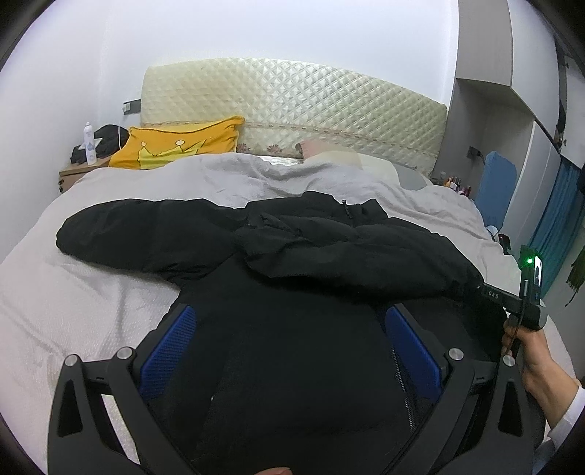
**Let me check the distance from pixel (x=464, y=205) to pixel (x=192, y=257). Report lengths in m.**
The distance is about 1.048 m.

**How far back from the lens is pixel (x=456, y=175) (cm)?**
Estimated at 115.6 cm.

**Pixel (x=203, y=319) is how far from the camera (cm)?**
Somewhere near 25.2 cm.

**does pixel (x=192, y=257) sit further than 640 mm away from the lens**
no

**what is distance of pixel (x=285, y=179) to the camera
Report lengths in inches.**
It's roughly 25.4 in from the lens.

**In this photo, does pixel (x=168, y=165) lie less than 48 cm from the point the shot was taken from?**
no

